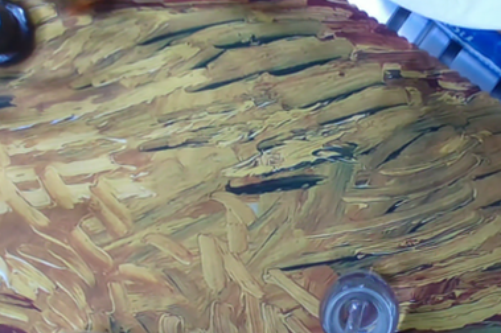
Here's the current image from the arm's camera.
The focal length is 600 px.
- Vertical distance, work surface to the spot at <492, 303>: 0.0 cm
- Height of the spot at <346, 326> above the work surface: 6.3 cm
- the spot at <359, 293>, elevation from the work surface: 6.5 cm
